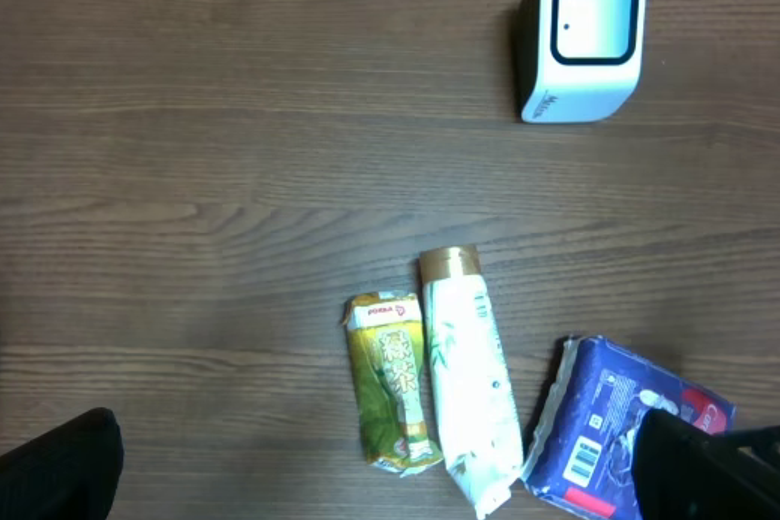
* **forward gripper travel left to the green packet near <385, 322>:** 0.243 m
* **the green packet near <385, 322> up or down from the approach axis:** down
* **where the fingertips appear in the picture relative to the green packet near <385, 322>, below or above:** below
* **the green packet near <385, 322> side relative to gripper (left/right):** right
